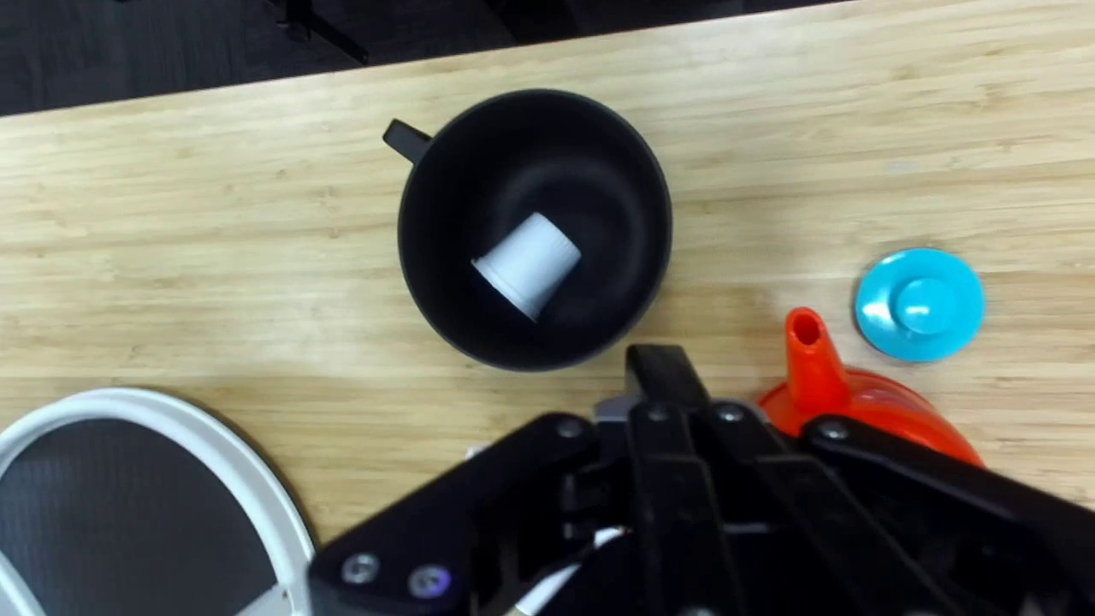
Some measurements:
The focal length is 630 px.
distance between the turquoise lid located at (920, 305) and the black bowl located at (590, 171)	182 mm
